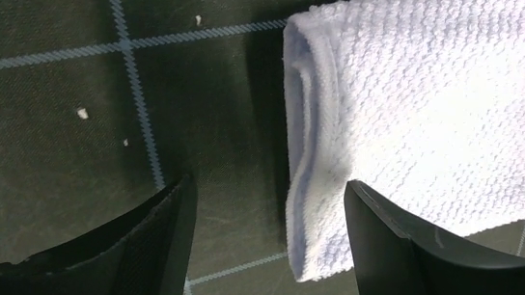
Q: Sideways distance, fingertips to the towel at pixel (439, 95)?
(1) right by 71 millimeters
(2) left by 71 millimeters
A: (1)
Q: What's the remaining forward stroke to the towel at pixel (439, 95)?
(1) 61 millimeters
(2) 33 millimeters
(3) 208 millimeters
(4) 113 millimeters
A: (2)
